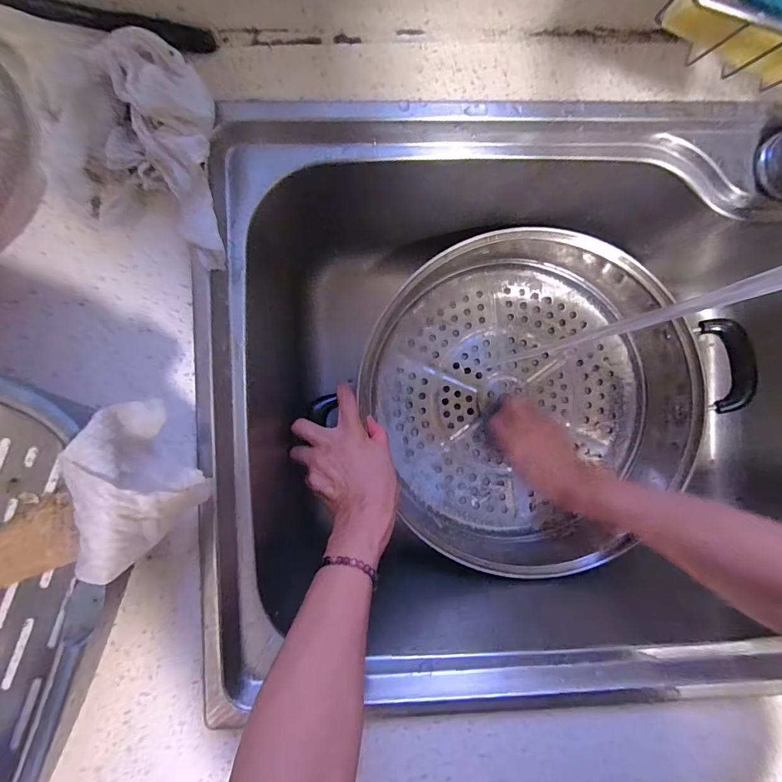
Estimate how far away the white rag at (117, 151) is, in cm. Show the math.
Edges: (57, 54), (224, 266)
Real span ≈ 17.7 cm
Apparent span = √((224 − 57)² + (266 − 54)²) = 270 px
Focal length ≈ 410 px
Depth = focal length × real span ÷ apparent span = 410 × 17.7 ÷ 270 = 26.9 cm
